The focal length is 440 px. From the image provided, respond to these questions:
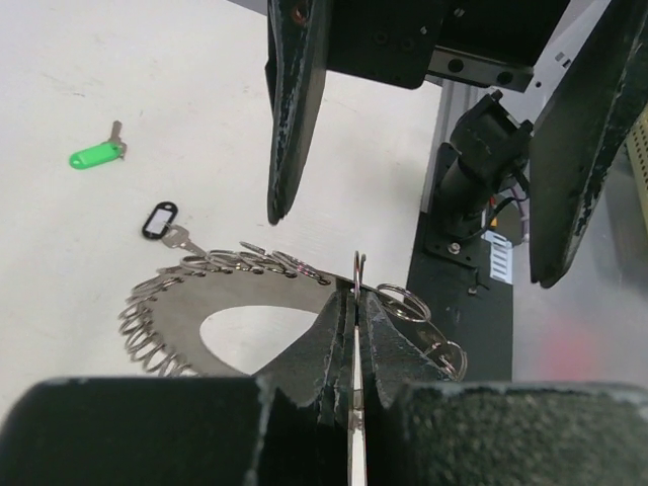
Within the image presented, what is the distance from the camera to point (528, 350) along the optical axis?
0.451 meters

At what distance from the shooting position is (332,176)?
512 mm

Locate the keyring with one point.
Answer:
[180, 317]

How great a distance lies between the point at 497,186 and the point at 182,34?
45.2 centimetres

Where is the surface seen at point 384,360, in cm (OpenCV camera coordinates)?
(1.2, 2.3, 8.5)

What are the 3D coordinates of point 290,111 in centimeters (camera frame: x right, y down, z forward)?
(-0.9, -3.7, 12.5)

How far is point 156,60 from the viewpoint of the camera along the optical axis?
22.04 inches

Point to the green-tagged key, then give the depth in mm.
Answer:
(94, 154), 451 mm

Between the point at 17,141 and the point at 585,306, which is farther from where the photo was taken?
the point at 585,306

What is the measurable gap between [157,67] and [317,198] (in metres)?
0.263

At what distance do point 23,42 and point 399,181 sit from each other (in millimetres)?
459

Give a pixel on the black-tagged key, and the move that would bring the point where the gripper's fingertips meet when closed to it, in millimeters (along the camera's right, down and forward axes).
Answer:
(162, 222), offset (-162, -39, 276)

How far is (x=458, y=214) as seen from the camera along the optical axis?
51.7 centimetres

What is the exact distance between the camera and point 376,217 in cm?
49.3

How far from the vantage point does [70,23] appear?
22.19 inches

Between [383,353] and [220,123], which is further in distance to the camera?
[220,123]

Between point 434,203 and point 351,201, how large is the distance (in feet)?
0.344

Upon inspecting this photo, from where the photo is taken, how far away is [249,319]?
15.48 inches

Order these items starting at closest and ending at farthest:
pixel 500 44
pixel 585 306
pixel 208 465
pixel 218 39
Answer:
pixel 208 465
pixel 500 44
pixel 585 306
pixel 218 39

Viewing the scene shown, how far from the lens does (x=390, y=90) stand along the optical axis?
2.074 ft
